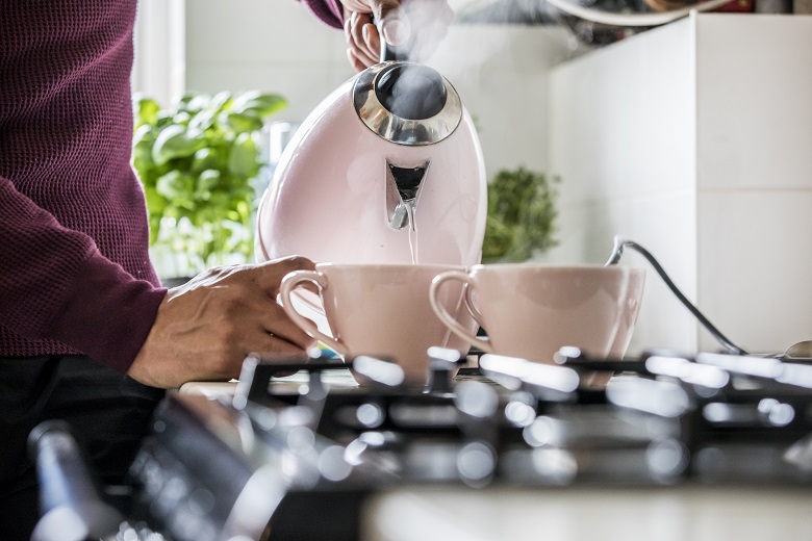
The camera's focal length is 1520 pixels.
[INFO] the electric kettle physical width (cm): 18.2
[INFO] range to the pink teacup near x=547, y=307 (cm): 93.0
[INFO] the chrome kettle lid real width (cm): 8.4
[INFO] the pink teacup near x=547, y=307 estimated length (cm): 12.6
